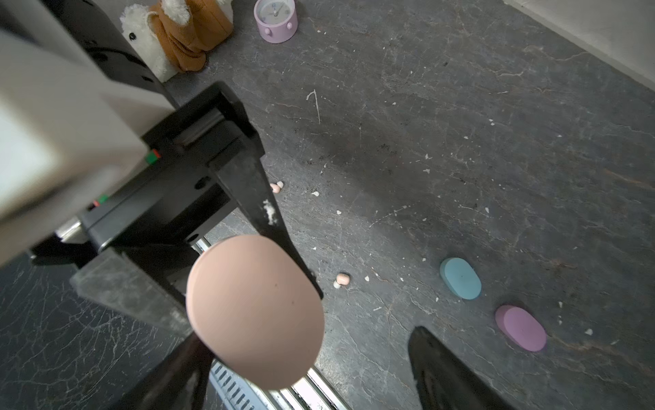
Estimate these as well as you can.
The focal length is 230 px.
Distance, pixel column 573, row 86 to pixel column 575, row 366?
(a) 8 inches (b) 68 inches (c) 17 inches (d) 34 inches
Answer:
c
Depth estimate for pixel column 306, row 289, please.
(a) 4 inches (b) 2 inches
Answer:
a
Estimate the camera's range to pixel column 573, row 86.
(a) 16 inches (b) 8 inches
Answer:
a
distance pixel column 213, row 204 and pixel column 401, row 176
(a) 8 inches (b) 14 inches (c) 22 inches
Answer:
b
Which sits closer to the camera, pixel column 419, row 61 or pixel column 326, row 344, in this frame?
(a) pixel column 326, row 344 (b) pixel column 419, row 61
Answer:
a
How far away from the viewer does pixel column 575, row 366 sit?
(a) 29 inches (b) 13 inches (c) 6 inches (d) 3 inches
Answer:
b
